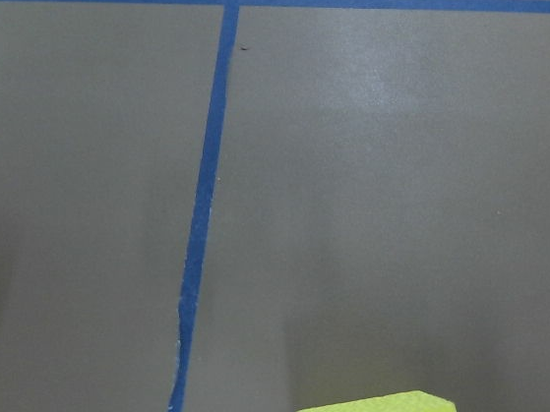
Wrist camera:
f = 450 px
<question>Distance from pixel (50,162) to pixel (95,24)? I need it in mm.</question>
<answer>About 99 millimetres</answer>
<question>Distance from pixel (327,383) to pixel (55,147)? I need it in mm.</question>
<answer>About 208 millimetres</answer>
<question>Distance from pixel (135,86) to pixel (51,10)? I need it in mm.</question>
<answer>About 87 millimetres</answer>
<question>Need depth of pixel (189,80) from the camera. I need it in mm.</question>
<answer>About 284 millimetres</answer>
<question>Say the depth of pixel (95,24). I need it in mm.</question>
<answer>About 302 millimetres</answer>
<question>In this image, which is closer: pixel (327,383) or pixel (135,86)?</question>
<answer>Pixel (327,383)</answer>
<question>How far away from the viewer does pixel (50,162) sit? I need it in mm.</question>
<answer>About 274 millimetres</answer>
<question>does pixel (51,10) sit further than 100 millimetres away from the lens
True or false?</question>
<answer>True</answer>
